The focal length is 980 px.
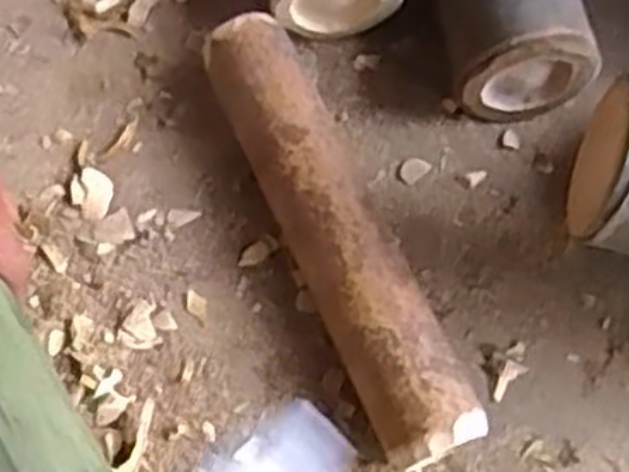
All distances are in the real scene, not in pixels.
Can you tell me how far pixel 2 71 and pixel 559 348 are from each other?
0.358m

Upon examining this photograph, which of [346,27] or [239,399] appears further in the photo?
[346,27]

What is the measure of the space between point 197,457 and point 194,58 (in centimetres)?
23.6

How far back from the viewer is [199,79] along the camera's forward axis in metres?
0.580

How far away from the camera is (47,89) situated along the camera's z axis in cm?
57.7

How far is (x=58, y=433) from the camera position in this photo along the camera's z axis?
42.1 cm

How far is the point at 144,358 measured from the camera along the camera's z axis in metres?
0.517

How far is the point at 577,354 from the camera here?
0.532 meters

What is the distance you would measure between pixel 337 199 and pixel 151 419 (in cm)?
14.6

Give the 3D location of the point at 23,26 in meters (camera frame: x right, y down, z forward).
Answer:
(-0.178, -0.128, 0.593)

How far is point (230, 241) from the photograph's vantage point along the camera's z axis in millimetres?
546

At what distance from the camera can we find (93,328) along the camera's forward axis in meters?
0.521

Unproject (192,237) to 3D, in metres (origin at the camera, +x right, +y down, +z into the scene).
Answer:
(-0.068, 0.001, 0.545)

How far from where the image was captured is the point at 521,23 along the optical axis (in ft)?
1.709

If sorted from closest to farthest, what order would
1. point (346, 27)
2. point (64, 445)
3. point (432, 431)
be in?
point (64, 445) → point (432, 431) → point (346, 27)

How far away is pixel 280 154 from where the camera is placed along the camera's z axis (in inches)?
20.36

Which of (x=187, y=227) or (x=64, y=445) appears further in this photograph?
(x=187, y=227)

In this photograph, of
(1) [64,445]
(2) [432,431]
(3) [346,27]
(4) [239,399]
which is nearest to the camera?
(1) [64,445]

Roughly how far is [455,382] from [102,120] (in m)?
0.255

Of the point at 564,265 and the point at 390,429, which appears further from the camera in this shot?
the point at 564,265

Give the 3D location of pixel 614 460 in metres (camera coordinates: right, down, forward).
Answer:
(0.153, 0.115, 0.511)

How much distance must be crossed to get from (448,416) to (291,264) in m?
0.128
